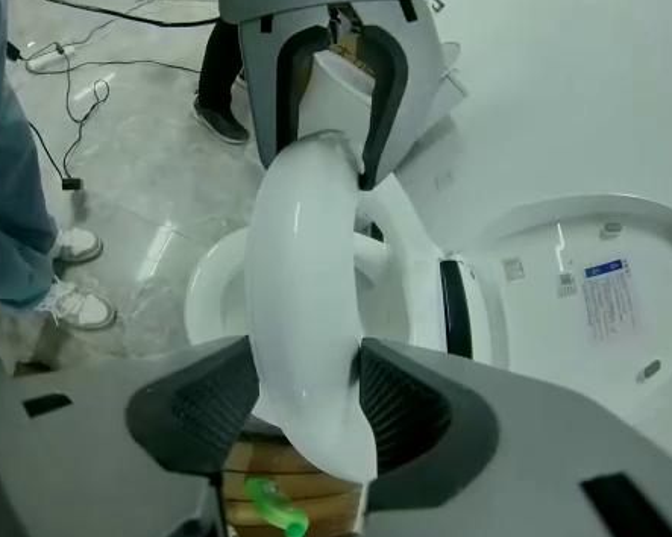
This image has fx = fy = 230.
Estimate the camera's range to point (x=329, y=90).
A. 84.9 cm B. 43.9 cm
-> A
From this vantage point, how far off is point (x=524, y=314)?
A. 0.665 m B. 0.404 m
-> B
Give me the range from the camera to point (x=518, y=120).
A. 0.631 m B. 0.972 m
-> A
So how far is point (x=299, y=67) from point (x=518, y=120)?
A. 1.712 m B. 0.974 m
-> B
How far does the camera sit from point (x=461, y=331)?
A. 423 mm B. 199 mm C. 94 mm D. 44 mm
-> A
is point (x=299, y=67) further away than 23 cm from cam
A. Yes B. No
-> B
